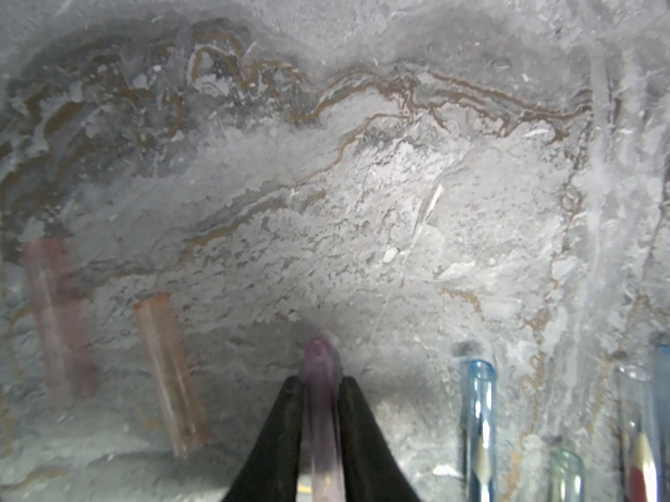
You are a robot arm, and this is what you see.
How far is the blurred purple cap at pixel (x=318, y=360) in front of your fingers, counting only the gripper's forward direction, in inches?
0.2
